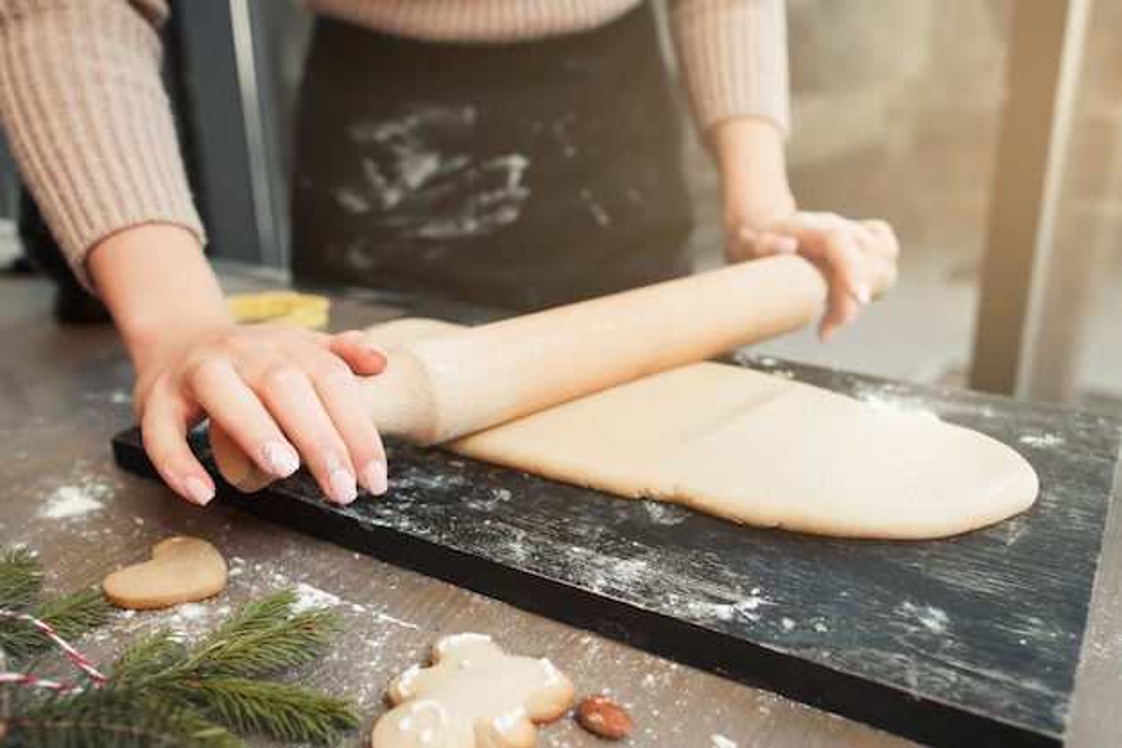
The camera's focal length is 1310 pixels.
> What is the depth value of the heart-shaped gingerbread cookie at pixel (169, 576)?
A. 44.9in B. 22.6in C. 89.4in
B
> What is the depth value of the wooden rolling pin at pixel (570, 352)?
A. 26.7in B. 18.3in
A
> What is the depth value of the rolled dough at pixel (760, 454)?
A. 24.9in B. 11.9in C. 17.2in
A
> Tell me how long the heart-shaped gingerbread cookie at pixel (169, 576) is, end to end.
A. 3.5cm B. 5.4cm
B
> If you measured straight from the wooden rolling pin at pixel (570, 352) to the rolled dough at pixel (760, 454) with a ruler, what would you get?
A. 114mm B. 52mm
A
